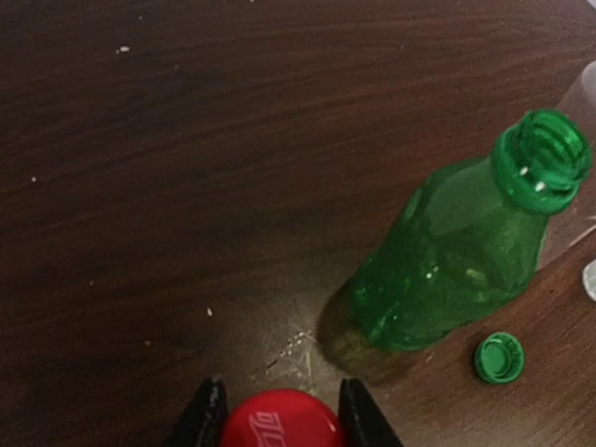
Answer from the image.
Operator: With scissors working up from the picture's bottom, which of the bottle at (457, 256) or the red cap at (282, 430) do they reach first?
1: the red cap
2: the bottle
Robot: 1
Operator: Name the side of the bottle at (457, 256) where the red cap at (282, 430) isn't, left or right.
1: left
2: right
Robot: 2
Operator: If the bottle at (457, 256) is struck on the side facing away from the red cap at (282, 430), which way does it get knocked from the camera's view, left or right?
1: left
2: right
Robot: 1
